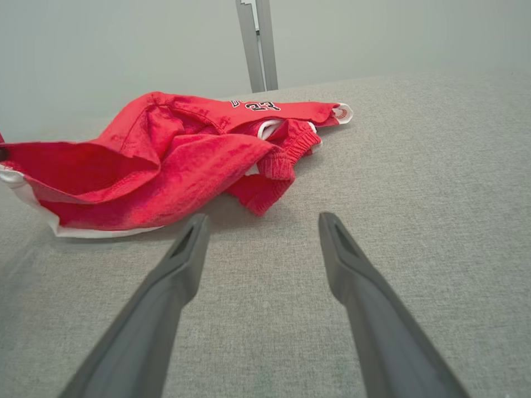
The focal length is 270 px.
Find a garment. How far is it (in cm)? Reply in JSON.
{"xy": [185, 148], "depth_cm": 22.0}
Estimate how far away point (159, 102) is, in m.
0.28
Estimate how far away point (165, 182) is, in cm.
22.6
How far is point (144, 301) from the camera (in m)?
0.07
